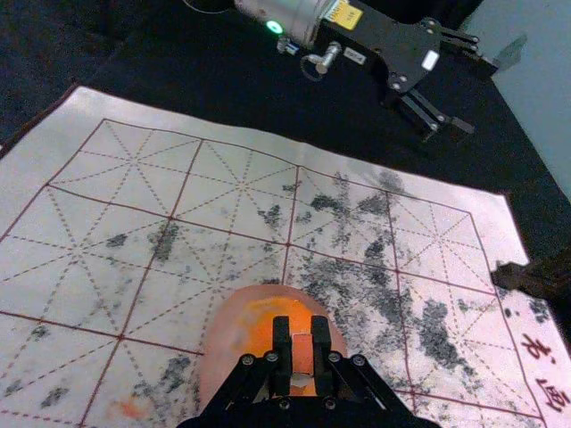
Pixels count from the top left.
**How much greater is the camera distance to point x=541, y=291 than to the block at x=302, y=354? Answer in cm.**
About 16.4cm further away.

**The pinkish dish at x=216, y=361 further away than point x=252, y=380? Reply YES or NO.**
YES

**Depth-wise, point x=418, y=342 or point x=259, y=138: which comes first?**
Going with point x=418, y=342.

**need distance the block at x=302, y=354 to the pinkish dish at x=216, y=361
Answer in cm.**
The distance is about 8.4cm.

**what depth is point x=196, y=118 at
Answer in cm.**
That's 37.1cm.

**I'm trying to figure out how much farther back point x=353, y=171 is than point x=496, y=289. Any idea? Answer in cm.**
5.8cm farther.

